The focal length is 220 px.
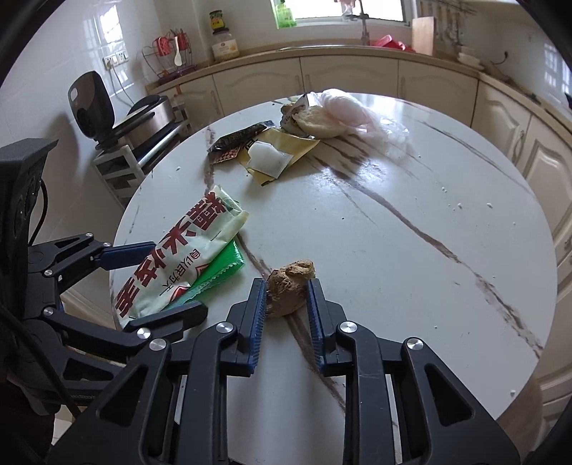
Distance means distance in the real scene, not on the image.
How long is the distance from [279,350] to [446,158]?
0.265 m

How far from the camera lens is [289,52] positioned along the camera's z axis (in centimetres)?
69.5

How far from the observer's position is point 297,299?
0.121 meters

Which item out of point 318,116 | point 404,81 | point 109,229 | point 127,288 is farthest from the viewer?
point 109,229

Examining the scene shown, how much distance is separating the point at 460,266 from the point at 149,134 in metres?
0.966

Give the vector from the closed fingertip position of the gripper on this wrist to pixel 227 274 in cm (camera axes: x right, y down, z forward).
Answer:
(-3.9, -0.8, 1.6)

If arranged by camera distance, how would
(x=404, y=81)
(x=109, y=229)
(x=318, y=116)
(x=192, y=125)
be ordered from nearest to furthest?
1. (x=318, y=116)
2. (x=404, y=81)
3. (x=109, y=229)
4. (x=192, y=125)

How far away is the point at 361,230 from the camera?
15.7 centimetres

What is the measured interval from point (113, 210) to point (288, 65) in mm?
1043

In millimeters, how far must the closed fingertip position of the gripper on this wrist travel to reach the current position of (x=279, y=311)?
12

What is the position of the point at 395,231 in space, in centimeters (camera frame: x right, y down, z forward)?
(8.4, 0.0, 15.1)

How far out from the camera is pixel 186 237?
0.156 metres

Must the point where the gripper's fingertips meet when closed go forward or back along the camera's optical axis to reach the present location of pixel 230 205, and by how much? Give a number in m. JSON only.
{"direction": "forward", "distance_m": 0.042}

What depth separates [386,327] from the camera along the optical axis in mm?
110

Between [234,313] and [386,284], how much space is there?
9.5 centimetres

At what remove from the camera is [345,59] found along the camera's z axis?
67.4cm

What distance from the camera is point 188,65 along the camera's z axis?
3.153ft

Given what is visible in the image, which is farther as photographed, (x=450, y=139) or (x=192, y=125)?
(x=192, y=125)

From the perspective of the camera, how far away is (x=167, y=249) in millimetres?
149

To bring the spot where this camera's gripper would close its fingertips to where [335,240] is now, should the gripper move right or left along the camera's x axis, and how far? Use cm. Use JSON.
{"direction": "right", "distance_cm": 3.6}

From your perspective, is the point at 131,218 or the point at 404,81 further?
the point at 404,81

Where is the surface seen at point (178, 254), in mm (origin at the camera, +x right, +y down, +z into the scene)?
(-77, 16, 148)

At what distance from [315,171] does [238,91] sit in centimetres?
91.6

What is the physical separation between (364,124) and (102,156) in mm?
951

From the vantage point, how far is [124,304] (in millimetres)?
135

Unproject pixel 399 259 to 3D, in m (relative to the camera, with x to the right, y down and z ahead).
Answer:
(0.079, 0.019, 0.136)

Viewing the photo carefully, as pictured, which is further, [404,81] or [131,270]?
[404,81]
